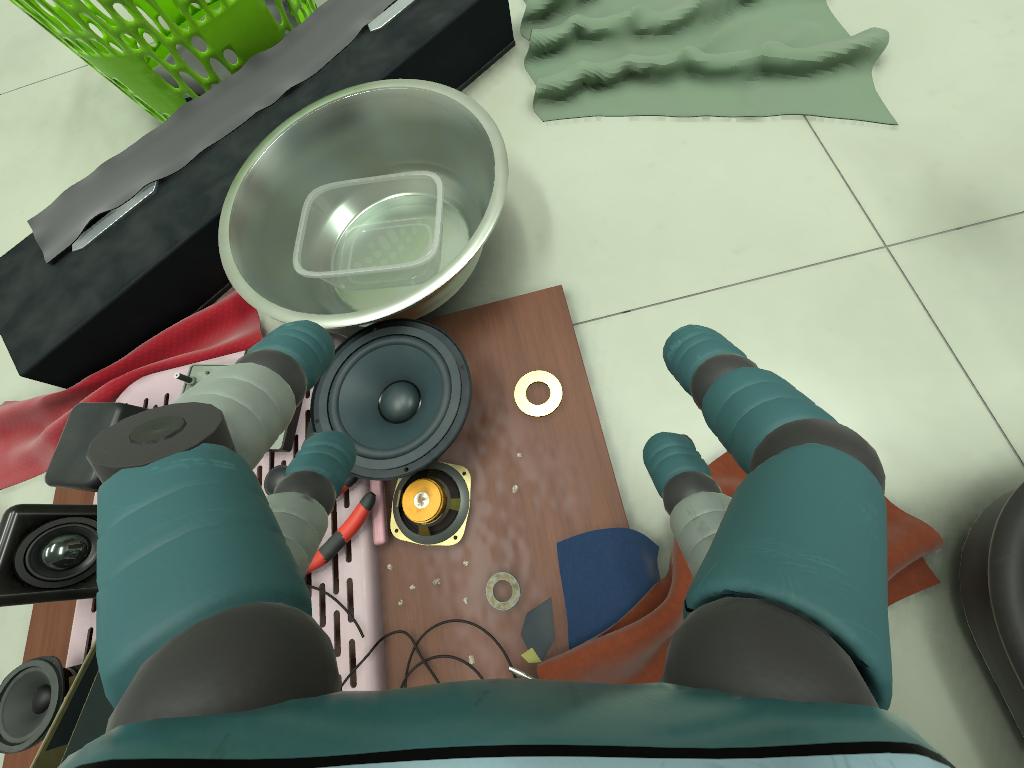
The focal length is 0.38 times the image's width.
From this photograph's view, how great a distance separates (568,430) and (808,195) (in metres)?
0.386

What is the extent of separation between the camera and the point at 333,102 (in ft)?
1.621

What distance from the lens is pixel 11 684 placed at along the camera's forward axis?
35.4 cm

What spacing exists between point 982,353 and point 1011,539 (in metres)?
0.217

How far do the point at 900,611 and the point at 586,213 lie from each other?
0.486 metres

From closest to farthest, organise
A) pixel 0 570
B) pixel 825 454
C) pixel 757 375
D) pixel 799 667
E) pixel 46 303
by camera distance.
pixel 799 667 → pixel 825 454 → pixel 757 375 → pixel 0 570 → pixel 46 303

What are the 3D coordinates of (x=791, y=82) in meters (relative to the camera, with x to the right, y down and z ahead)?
(0.352, -0.380, 0.528)

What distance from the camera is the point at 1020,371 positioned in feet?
1.255

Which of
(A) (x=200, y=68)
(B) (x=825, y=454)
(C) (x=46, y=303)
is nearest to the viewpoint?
(B) (x=825, y=454)

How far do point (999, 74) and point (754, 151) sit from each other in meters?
0.284

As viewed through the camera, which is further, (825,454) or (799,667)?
(825,454)

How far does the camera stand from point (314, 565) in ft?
1.248

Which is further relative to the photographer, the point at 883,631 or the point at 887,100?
the point at 887,100

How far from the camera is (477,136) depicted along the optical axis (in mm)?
461

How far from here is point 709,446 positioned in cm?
40.5

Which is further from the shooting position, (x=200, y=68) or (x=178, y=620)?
(x=200, y=68)

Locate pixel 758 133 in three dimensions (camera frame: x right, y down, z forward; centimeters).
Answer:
(30.1, -30.6, 51.3)

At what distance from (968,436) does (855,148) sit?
33.8cm

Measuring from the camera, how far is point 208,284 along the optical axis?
0.545 meters

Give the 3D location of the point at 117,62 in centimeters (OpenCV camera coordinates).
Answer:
(-53.2, -43.4, 56.6)

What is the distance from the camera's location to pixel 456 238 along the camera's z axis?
0.534m

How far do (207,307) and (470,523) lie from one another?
0.444 metres

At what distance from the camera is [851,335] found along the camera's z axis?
41.7cm
